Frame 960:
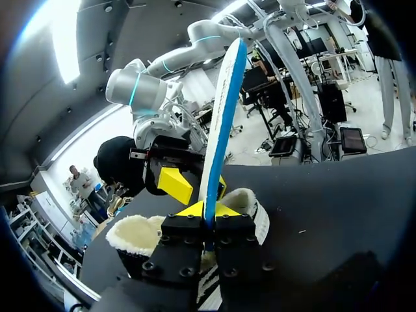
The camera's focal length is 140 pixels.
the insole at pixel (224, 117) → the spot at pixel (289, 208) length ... 16.1 centimetres
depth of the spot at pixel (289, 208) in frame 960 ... 15.5 centimetres
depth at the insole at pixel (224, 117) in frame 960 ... 7.7 centimetres
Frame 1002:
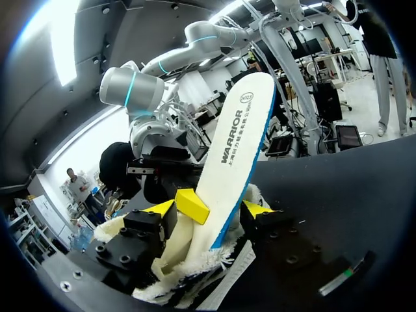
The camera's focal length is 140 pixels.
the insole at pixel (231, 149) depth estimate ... 11.2 centimetres
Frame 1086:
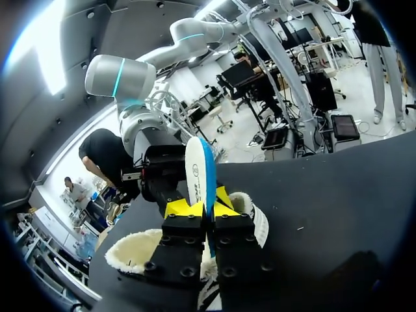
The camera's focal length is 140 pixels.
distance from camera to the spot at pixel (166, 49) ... 39.7 centimetres
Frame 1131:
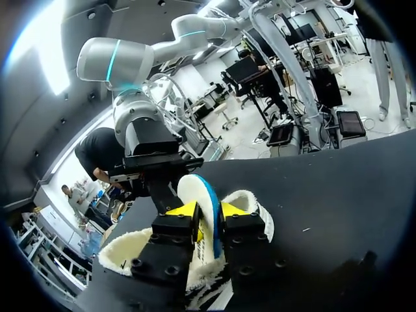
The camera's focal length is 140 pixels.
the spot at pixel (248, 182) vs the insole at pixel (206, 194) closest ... The insole at pixel (206, 194)
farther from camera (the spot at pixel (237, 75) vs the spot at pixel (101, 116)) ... The spot at pixel (101, 116)
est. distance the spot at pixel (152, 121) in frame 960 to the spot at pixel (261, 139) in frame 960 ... 201.3 centimetres
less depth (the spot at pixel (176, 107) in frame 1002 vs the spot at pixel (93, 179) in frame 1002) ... The spot at pixel (176, 107) in frame 1002
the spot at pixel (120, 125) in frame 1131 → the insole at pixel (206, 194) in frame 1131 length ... 19.0 centimetres
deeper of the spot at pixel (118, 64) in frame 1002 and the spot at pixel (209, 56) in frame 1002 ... The spot at pixel (118, 64) in frame 1002
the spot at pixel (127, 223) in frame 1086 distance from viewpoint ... 40.4 centimetres
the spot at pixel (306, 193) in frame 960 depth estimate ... 15.5 centimetres
